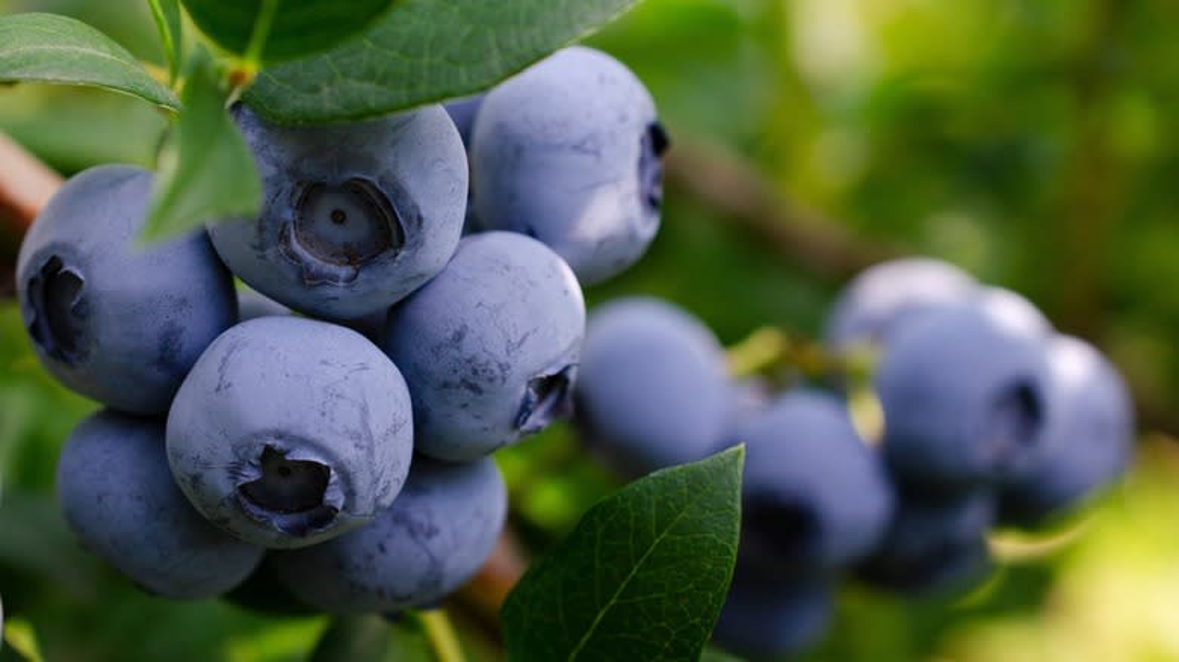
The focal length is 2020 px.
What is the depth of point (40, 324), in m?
0.133
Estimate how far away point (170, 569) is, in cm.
13.7
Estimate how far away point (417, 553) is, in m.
0.140
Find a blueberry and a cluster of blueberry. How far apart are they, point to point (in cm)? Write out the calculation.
Blueberry: pixel (348, 210), depth ~ 12.8 cm
Cluster of blueberry: pixel (354, 346), depth ~ 12.8 cm
Gap across the image ~ 0.9 cm
Depth gap = 12.8 - 12.8 = 0.0 cm
Total distance = sqrt(gap across the image**2 + depth gap**2) = sqrt(0.9**2 + 0.0**2) = 0.9 cm
